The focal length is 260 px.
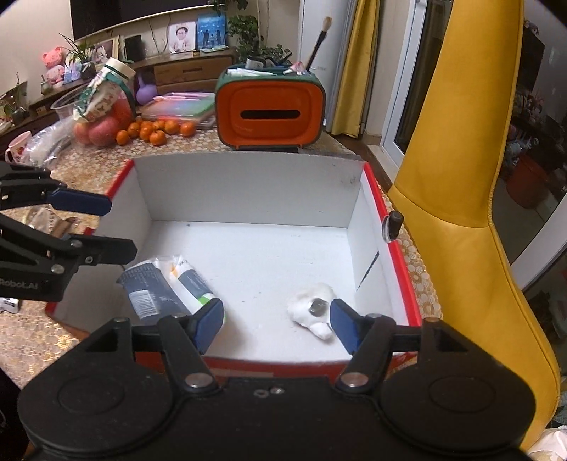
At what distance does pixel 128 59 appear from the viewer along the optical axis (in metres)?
1.358

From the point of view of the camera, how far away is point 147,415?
0.041m

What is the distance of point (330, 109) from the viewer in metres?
1.450

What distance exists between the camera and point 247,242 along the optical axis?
1.103 feet

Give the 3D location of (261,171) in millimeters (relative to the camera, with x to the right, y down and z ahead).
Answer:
(-18, -81, 293)

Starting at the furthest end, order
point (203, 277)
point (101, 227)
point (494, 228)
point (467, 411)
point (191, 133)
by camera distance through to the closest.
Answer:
point (191, 133), point (494, 228), point (203, 277), point (101, 227), point (467, 411)

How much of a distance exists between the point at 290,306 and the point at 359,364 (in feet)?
0.646

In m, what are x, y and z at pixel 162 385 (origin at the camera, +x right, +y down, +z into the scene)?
(-0.027, 0.033, 0.051)

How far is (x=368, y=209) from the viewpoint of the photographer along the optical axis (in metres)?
0.270

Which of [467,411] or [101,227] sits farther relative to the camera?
[101,227]

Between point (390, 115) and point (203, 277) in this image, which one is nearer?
point (203, 277)

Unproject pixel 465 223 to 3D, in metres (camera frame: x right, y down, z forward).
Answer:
(0.294, -0.030, 0.339)

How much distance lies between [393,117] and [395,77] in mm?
243

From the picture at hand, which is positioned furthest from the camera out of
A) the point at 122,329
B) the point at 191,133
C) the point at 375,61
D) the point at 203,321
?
the point at 375,61

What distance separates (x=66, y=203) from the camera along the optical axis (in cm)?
15.9

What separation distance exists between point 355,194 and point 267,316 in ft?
0.581

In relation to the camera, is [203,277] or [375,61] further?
[375,61]

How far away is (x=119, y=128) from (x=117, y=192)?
393 mm

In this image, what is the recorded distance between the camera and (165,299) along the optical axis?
21.9 cm

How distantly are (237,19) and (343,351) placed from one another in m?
1.852

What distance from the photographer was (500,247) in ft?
1.096

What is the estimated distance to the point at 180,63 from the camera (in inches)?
50.63

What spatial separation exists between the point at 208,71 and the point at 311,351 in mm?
1662
